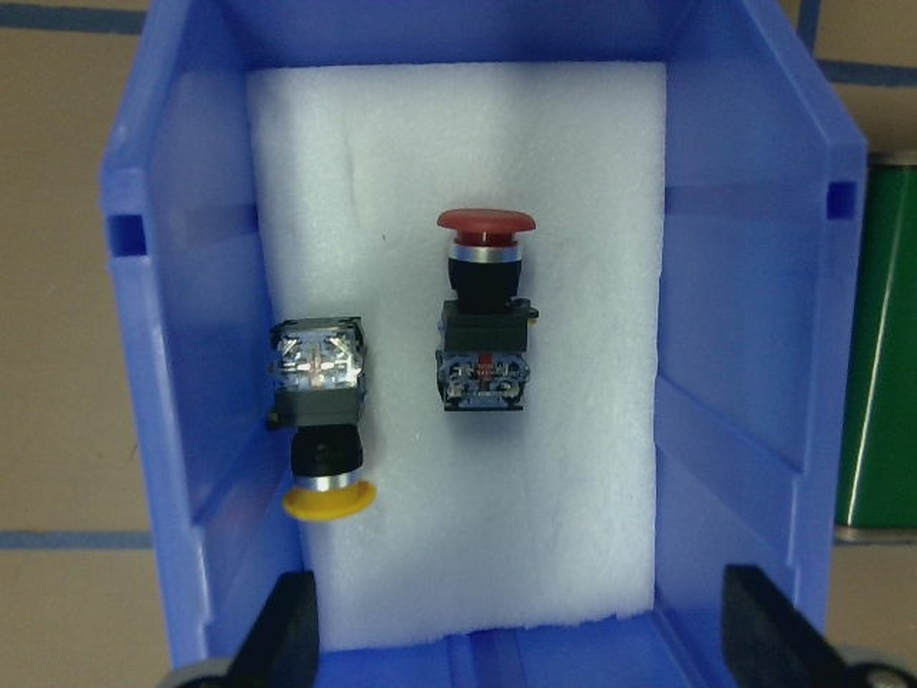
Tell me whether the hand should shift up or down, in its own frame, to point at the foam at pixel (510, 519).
down
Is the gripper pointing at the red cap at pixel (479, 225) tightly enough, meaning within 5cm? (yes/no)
no
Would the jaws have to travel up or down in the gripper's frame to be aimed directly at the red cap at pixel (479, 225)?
up
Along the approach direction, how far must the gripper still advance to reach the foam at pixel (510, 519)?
0.137m
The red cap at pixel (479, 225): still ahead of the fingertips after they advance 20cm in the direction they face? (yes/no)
no
